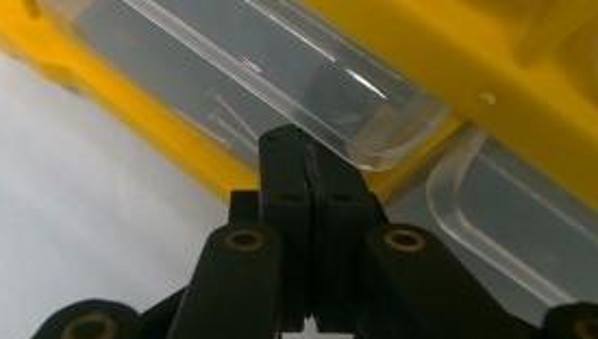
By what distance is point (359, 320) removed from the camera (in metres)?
0.08

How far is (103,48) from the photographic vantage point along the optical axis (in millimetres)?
145

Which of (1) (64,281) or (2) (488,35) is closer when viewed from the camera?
(2) (488,35)

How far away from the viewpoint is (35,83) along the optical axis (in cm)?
16.9

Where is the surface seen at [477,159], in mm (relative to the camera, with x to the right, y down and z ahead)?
(26, -2, 73)

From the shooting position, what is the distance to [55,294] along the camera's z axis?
5.75 inches

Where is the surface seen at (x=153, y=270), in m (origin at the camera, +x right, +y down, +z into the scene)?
(-0.049, 0.034, 0.156)

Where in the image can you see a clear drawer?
[235, 35]

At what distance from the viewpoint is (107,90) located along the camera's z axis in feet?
0.49

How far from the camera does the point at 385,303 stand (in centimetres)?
6.7

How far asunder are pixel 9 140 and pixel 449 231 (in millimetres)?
152

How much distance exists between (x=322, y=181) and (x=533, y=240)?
0.04 m

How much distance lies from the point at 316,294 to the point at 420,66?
4.3 centimetres

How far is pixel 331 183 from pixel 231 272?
0.092 ft

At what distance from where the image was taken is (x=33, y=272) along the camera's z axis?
0.15 metres

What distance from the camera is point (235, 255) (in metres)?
0.07

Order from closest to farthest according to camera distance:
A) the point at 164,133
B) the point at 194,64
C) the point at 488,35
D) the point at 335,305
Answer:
the point at 488,35
the point at 335,305
the point at 194,64
the point at 164,133

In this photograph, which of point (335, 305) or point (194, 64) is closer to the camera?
point (335, 305)
